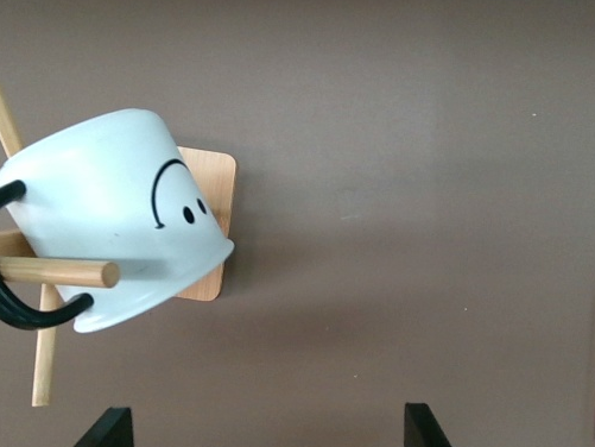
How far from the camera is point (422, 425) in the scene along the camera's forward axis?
0.424 ft

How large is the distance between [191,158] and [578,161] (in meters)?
0.413

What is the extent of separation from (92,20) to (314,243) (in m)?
0.328

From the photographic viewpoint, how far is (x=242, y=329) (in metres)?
0.508

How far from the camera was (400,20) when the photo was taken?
48.3 cm

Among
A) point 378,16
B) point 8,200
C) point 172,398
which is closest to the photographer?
point 8,200

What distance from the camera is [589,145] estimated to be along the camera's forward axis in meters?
0.490

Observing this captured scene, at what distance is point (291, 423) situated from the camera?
0.516 meters

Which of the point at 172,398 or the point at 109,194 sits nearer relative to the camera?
the point at 109,194

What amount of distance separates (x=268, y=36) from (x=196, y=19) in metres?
0.077

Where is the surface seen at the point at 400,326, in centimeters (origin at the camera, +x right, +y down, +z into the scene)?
(11.5, 11.4, 50.7)

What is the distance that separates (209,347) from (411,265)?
9.51 inches

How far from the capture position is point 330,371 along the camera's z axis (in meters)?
0.511

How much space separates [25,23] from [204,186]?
0.251 meters

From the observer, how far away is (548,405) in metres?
0.512

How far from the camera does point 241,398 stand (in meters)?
0.514

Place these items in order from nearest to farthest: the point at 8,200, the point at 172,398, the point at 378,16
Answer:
the point at 8,200 < the point at 378,16 < the point at 172,398

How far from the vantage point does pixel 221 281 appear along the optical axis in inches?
19.56

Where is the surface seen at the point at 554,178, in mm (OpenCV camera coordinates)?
(276, -48, 493)

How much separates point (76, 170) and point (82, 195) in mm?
12

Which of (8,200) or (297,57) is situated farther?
(297,57)

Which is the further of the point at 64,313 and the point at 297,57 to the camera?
the point at 297,57

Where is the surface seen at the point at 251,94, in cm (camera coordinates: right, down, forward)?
(-4.9, -13.5, 48.9)
